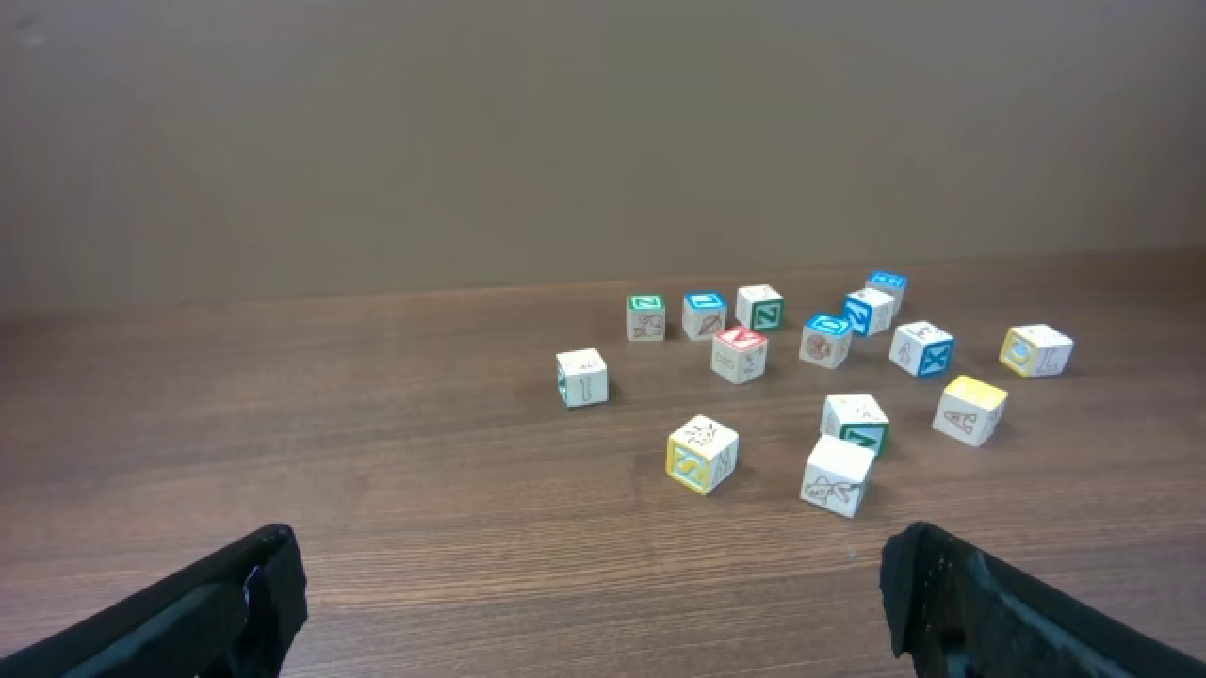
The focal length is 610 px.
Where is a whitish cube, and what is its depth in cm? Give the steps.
Pixel: (701, 449)
Endpoints: (685, 484), (716, 421)
Apparent span = √((716 − 685)² + (484 − 421)²) = 70 px
Actual span ≈ 4.1 cm
Depth = focal length × actual span / apparent span = 610 × 4.1 / 70 = 35.7 cm
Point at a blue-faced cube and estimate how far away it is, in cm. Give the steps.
Pixel: (924, 345)
Endpoints: (895, 336), (950, 364)
Apparent span = √((950 − 895)² + (364 − 336)²) = 62 px
Actual span ≈ 4.7 cm
Depth = focal length × actual span / apparent span = 610 × 4.7 / 62 = 46.2 cm
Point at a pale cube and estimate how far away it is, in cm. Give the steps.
Pixel: (973, 402)
Endpoints: (955, 438), (983, 382)
Apparent span = √((983 − 955)² + (438 − 382)²) = 63 px
Actual span ≈ 4.0 cm
Depth = focal length × actual span / apparent span = 610 × 4.0 / 63 = 38.7 cm
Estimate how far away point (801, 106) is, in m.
0.58
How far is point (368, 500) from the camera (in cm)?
35.6
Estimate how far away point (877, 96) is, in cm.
58.8
